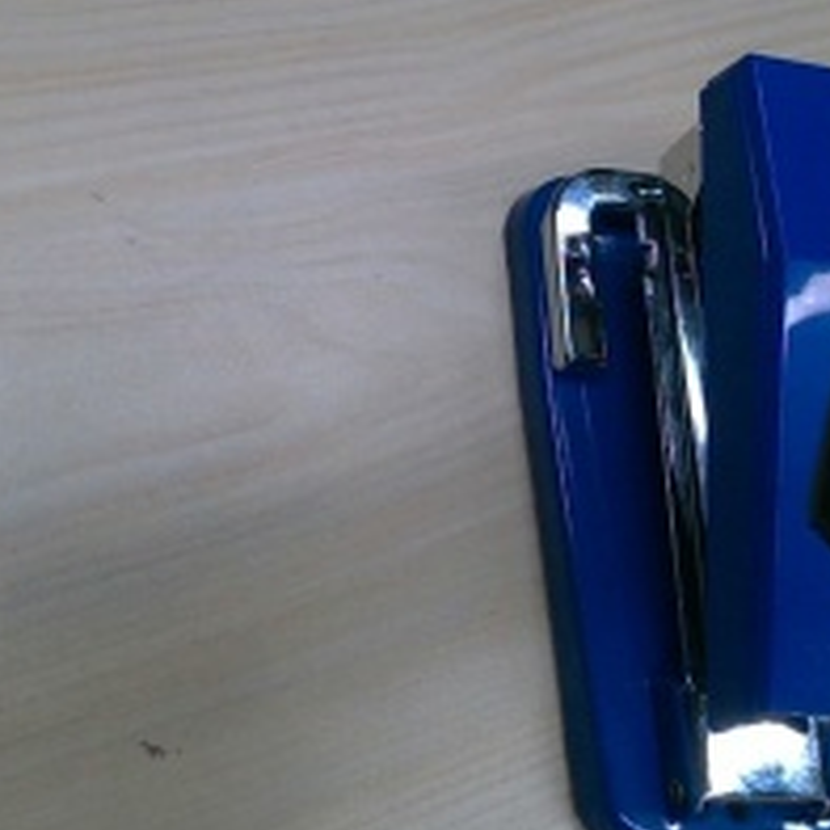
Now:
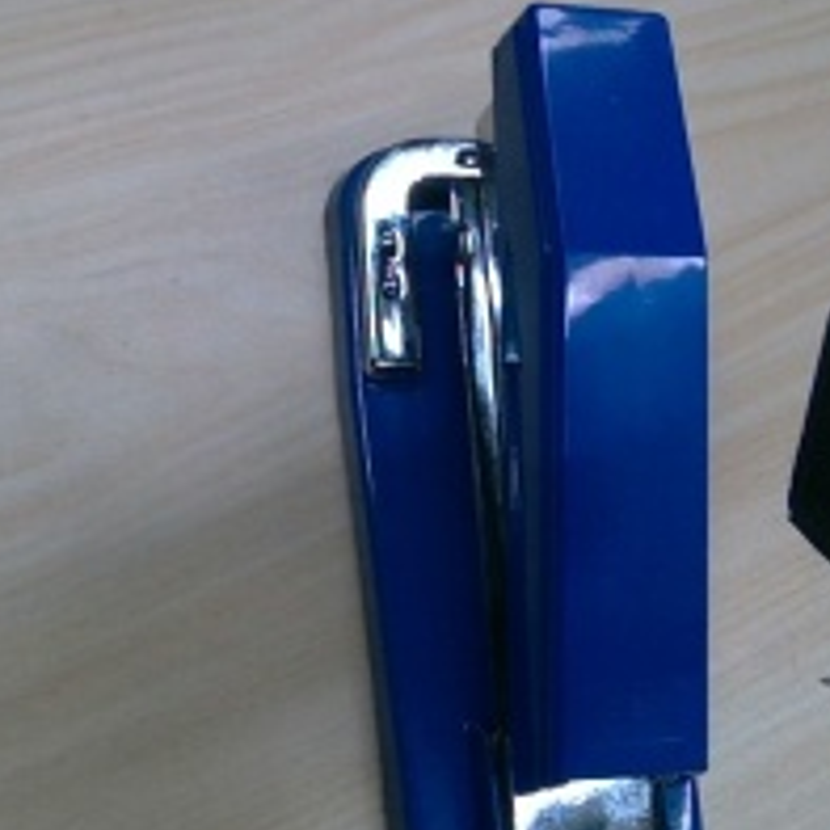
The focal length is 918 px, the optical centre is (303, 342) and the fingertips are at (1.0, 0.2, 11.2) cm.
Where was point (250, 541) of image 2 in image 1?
[446, 508]
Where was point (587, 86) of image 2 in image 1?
[796, 123]
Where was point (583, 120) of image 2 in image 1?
[795, 150]
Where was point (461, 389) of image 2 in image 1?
[650, 385]
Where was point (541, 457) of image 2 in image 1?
[753, 440]
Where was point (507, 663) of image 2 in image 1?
[702, 618]
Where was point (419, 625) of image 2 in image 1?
[606, 589]
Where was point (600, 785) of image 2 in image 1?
[779, 734]
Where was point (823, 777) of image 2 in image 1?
out of view
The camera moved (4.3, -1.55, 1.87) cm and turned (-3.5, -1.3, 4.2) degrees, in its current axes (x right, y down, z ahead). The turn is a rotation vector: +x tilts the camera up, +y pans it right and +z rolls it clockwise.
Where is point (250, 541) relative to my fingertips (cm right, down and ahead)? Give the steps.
Match in image 1: (446, 508)
Lens distortion: small
Without the rotation = (446, 508) rotated by (3.5, 1.3, -4.2) degrees = (476, 440)
Disparity in x = 476 - 250 = 226 px
Pixels from centre = 476 - 303 = 173 px
Depth = (focal length * move right - pixels from centre * move ahead) / disparity = (918 * 4.3 - 173 * 1.87) / 226 = (3947.4 - 323.51) / 226 = 3623.89 / 226 = 16.0 cm
Right of the camera = (x - centre x) * depth / focal length = (250 - 303) * 16.0 / 918 = -0.9 cm
Down from the camera = (y - centre y) * depth / focal length = (541 - 342) * 16.0 / 918 = 3.5 cm
Offset = (right, down, depth) - fingertips = (-0.9, 3.5, 16.0) - (1.0, 0.2, 11.2) = (-1.9, 3.3, 4.8) cm
Is that point where the fingertips would close? no
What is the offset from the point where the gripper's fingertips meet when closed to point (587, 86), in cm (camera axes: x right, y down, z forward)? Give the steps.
Match in image 1: (796, 123)
Lens distortion: small
Without the rotation = (796, 123) rotated by (3.5, 1.3, -4.2) degrees = (812, 22)
Disparity in x = 812 - 587 = 225 px
Pixels from centre = 812 - 303 = 509 px
Depth = (focal length * move right - pixels from centre * move ahead) / disparity = (918 * 4.3 - 509 * 1.87) / 225 = (3947.4 - 951.83) / 225 = 2995.57 / 225 = 13.3 cm
Right of the camera = (x - centre x) * depth / focal length = (587 - 303) * 13.3 / 918 = 4.1 cm
Down from the camera = (y - centre y) * depth / focal length = (86 - 342) * 13.3 / 918 = -3.7 cm
Offset = (right, down, depth) - fingertips = (4.1, -3.7, 13.3) - (1.0, 0.2, 11.2) = (3.1, -3.9, 2.1) cm
Is that point where the fingertips would close? no
